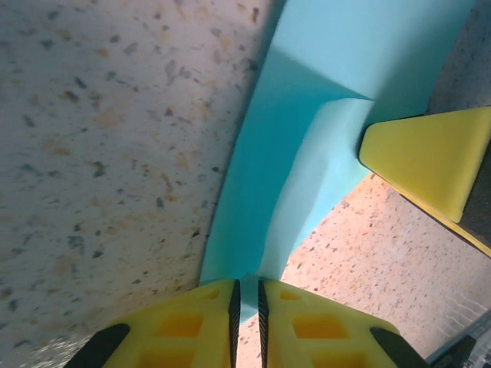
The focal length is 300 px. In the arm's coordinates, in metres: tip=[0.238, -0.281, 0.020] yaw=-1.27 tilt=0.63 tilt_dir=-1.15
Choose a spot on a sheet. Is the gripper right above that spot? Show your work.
Sheet: pixel (307, 153)
Going straight down, the gripper lands at: (233, 276)
Offset right in the image ≈ 0.030 m
Offset up in the image ≈ 0.038 m
Image right, in the arm's axes = (cos(yaw), sin(yaw)) = (cos(-1.27), sin(-1.27)) = (0.296, -0.955)
Image up, in the arm's axes = (-sin(yaw), cos(yaw)) = (0.955, 0.296)
Move = offset right × image right + offset up × image up = 0.030 × (0.296, -0.955) + 0.038 × (0.955, 0.296) = (0.045, -0.017) m
New position = tip + move = (0.238, -0.281) + (0.045, -0.017) = (0.283, -0.298) m
Length of the move = √(0.045² + (-0.017)²) = 0.048 m
Lined up (within 0.02 m)? 0.048 ≥ 0.02, so no
